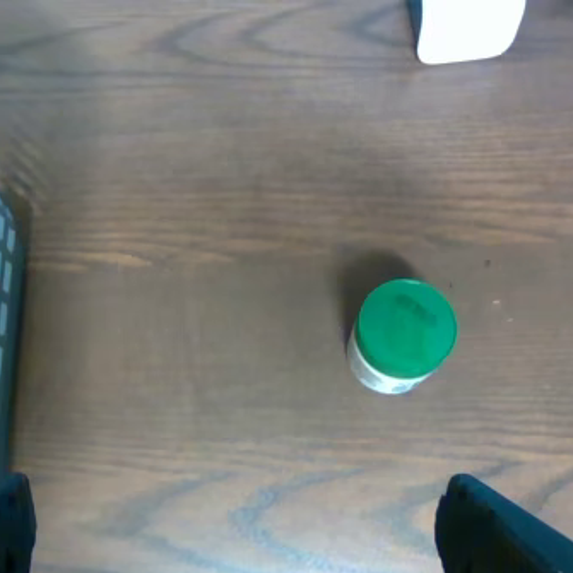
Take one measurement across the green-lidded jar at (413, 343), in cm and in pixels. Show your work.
Physical size ~ 6.3 cm
Edge pixels: (357, 315), (444, 359)
Size in the image = sqrt((444 - 357)**2 + (359 - 315)**2) = 97 px
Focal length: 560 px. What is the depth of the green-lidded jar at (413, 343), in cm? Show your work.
Depth = focal length * physical size / size in the image = 560 * 6.3 / 97 = 36.4 cm
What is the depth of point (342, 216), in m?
0.493
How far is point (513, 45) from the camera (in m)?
0.532
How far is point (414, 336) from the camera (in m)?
0.370
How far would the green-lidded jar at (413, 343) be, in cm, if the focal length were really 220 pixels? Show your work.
Depth = focal length * physical size / size in the image = 220 * 6.3 / 97 = 14.3 cm
